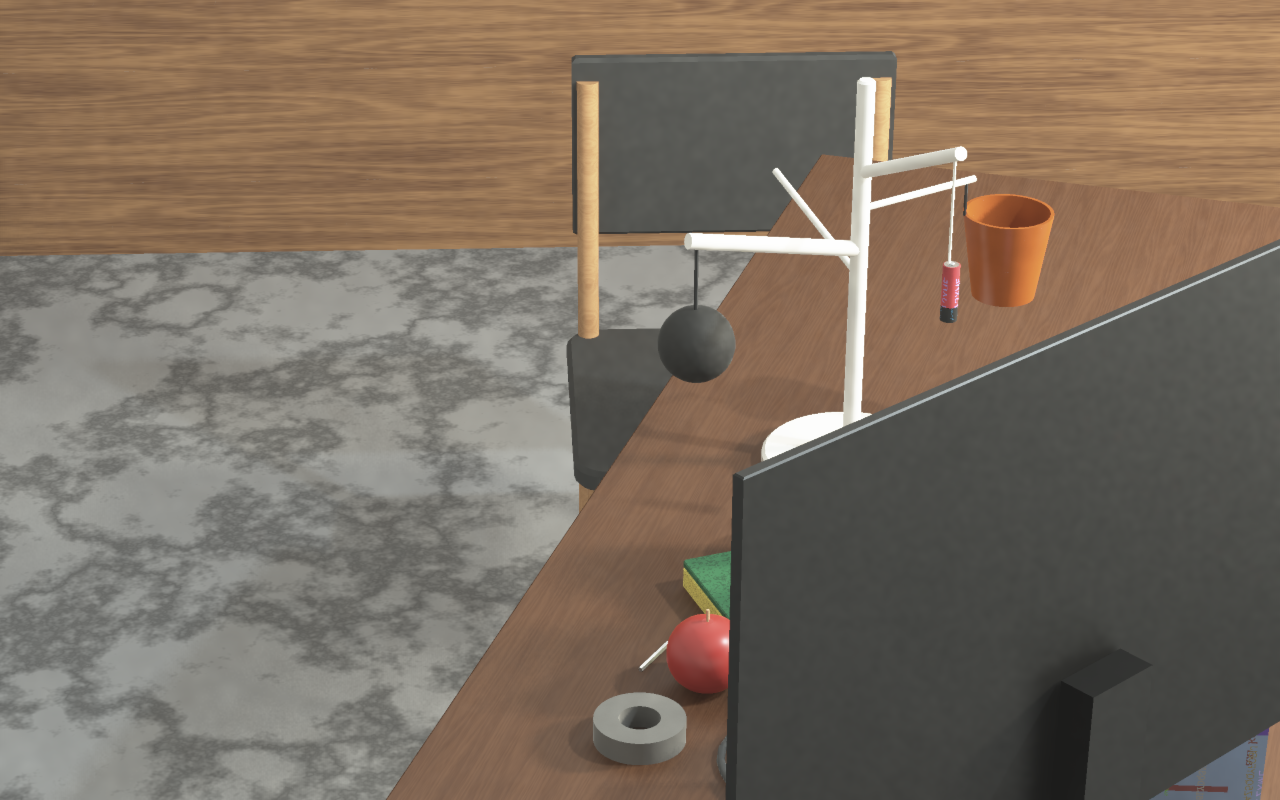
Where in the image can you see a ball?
[696, 344]

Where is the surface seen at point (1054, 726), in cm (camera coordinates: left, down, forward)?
(-25.0, 19.7, 167.8)

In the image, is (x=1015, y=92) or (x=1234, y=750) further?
(x=1015, y=92)

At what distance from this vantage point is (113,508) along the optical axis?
4260 mm

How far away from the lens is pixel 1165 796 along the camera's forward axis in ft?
6.563

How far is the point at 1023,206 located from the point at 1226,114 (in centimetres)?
275.1

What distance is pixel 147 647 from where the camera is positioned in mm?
3901

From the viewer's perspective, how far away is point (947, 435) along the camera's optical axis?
4.935ft

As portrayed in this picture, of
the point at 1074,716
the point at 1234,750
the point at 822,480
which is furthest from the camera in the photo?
the point at 1234,750

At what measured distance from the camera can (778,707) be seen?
1485 mm

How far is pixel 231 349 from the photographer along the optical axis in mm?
4764

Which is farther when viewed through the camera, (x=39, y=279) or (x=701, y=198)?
(x=39, y=279)

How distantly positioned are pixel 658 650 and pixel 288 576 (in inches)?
76.38

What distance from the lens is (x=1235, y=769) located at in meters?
1.987

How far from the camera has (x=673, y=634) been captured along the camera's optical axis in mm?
2153

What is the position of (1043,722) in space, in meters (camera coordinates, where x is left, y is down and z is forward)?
(-0.242, 0.193, 1.668)

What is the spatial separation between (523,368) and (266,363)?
43.6 cm

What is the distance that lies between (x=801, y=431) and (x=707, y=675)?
448mm
